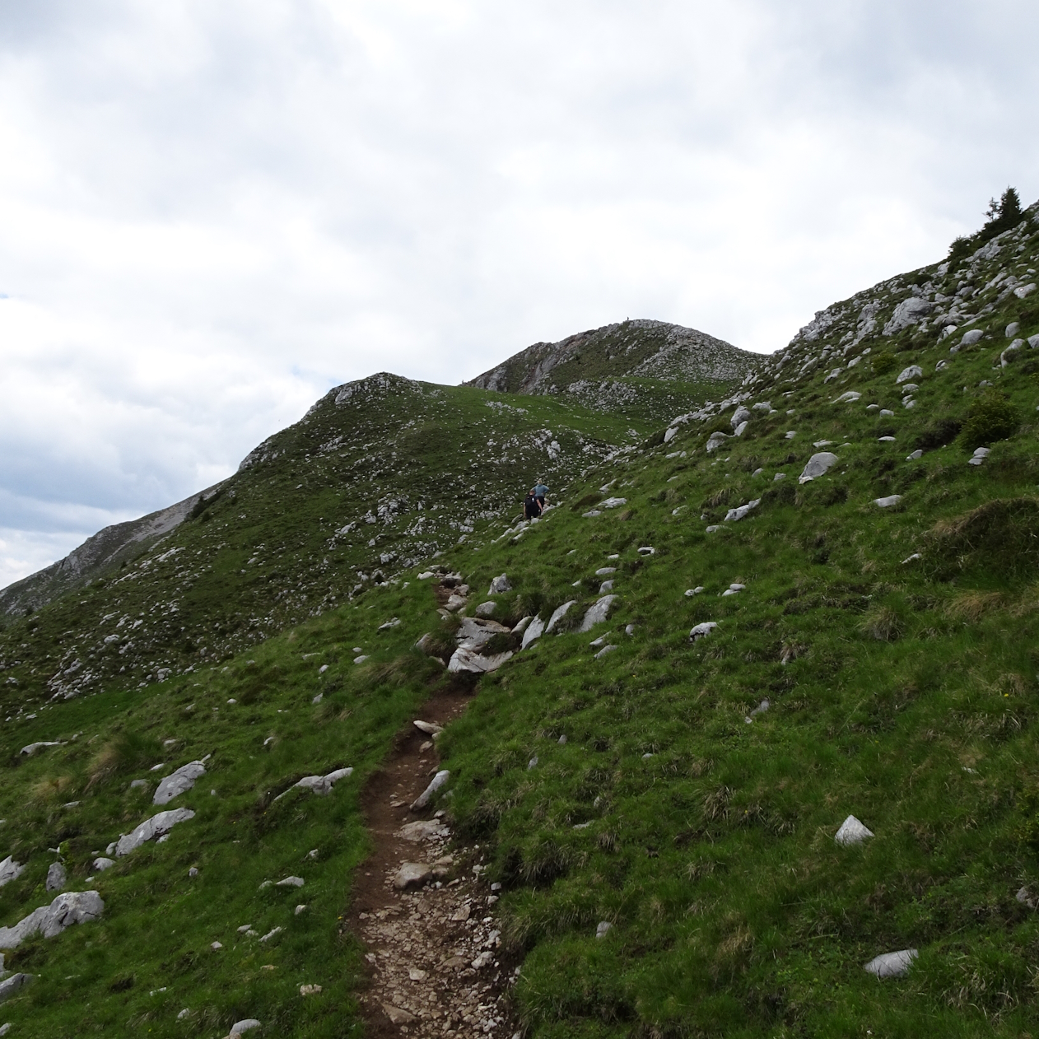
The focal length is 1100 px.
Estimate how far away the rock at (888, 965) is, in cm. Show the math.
Edge pixels: (864, 967), (917, 956)
Physical size ≈ 19.9 cm
Apparent size = √((917 − 864)² + (967 − 956)²) = 54 px
Depth = focal length × physical size ÷ apparent size = 1100 × 19.9 ÷ 54 = 405.4 cm
